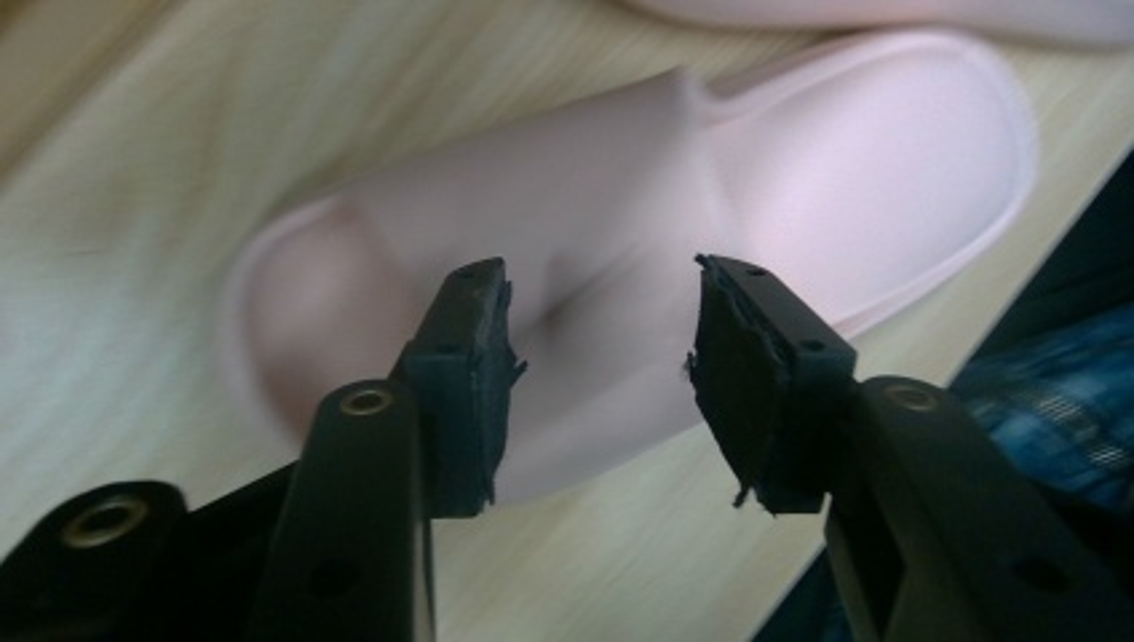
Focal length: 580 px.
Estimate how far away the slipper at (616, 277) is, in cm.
20.6
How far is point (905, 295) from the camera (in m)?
0.214
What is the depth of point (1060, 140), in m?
0.222
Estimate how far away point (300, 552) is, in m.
0.054
